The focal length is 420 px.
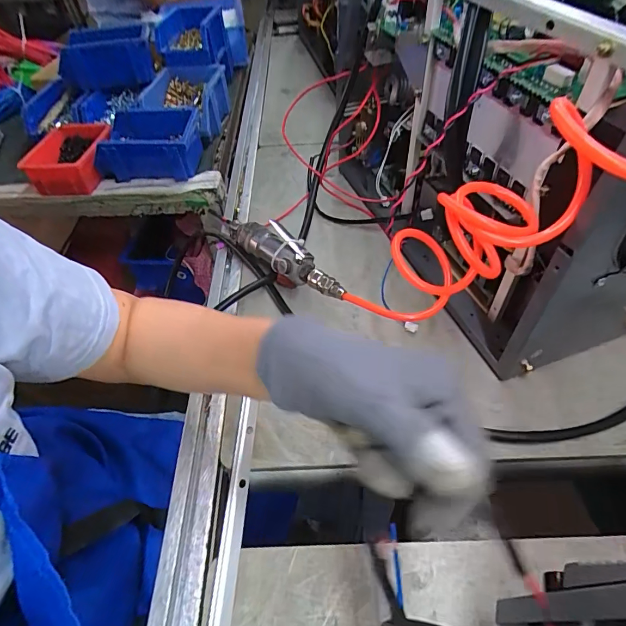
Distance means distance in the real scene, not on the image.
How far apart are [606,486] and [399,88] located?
566 millimetres

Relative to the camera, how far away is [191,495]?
39.1cm

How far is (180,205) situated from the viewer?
671mm

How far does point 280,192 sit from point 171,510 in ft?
1.661

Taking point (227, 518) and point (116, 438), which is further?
point (116, 438)

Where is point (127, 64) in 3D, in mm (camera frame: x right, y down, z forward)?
(-336, -450, 753)

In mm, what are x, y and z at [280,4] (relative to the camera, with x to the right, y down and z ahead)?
(-97, -924, 1244)

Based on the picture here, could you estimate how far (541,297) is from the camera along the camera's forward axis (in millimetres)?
355

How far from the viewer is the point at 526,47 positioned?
1.186ft

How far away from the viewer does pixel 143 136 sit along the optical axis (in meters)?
0.659

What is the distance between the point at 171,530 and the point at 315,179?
0.491m

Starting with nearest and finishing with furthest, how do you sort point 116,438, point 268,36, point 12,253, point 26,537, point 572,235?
point 26,537, point 12,253, point 572,235, point 116,438, point 268,36

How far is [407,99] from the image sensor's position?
0.597m

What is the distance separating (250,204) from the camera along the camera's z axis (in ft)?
2.258

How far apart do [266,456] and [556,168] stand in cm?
36.1

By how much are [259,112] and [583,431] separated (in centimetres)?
84.5

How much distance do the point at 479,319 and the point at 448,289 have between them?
13.6 cm

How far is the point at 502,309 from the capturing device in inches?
18.57

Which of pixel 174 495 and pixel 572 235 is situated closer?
pixel 572 235

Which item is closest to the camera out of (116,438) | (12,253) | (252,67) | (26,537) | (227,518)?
(26,537)

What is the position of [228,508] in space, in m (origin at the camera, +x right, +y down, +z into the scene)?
(-0.077, 0.179, 0.381)

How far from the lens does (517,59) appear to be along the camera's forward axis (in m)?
0.375

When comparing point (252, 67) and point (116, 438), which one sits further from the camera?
point (252, 67)
